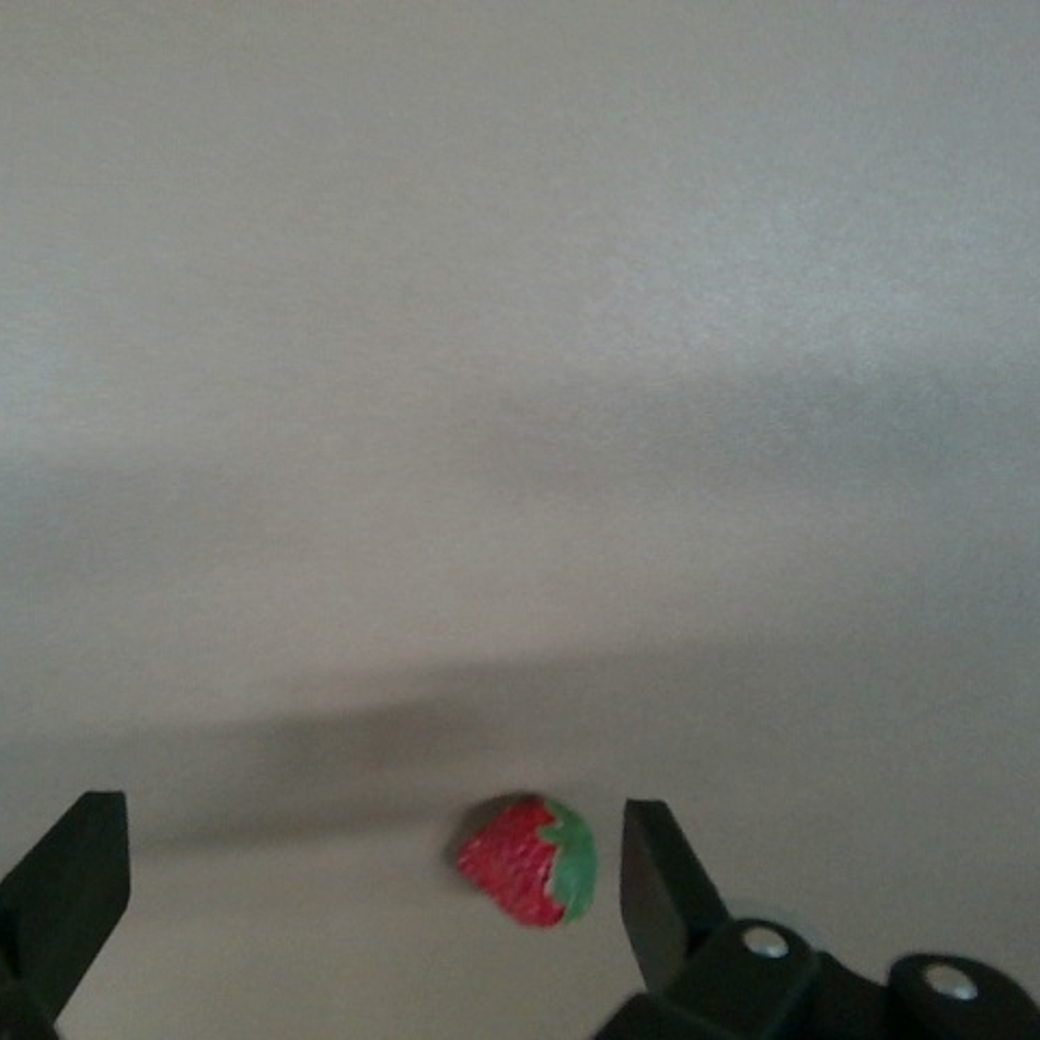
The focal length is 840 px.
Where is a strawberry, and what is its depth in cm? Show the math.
Position in the image: (531, 861)
Edges: (494, 819), (586, 911)
Apparent span = √((586 - 494)² + (911 - 819)²) = 130 px
Actual span ≈ 3.2 cm
Depth = focal length × actual span / apparent span = 840 × 3.2 / 130 = 20.7 cm
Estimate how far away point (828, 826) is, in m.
0.240
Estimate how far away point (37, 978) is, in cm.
11.6
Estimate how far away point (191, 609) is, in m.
0.222
